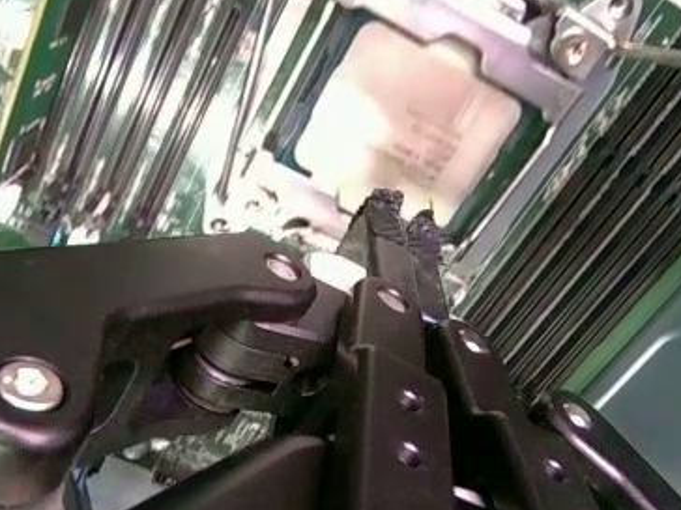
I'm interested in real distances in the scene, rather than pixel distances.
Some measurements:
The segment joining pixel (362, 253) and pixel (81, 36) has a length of 8.3 centimetres.
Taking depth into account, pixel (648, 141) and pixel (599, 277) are 3.9 centimetres apart.
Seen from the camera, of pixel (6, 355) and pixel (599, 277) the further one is pixel (599, 277).
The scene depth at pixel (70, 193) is 18.6 centimetres.
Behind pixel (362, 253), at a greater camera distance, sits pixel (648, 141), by 3.8 centimetres.
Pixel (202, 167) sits 18.8 centimetres from the camera.
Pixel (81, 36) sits 17.0 centimetres from the camera.
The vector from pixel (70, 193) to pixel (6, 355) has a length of 12.3 centimetres.
